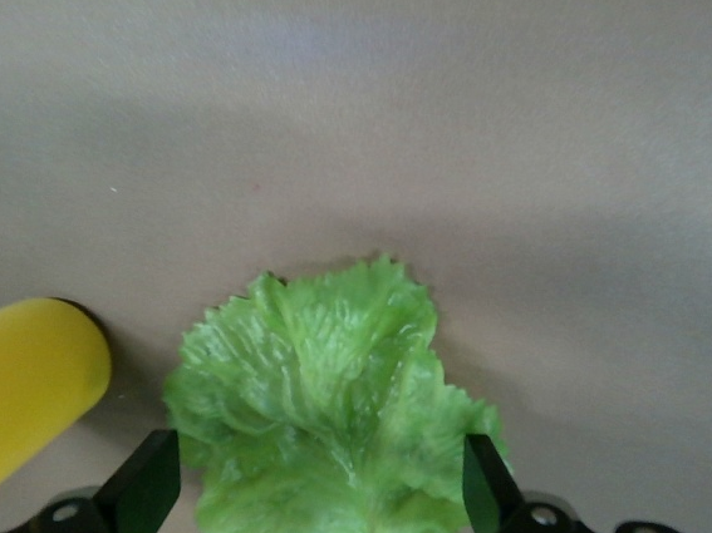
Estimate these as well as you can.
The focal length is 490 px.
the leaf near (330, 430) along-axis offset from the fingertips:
0.006 metres.
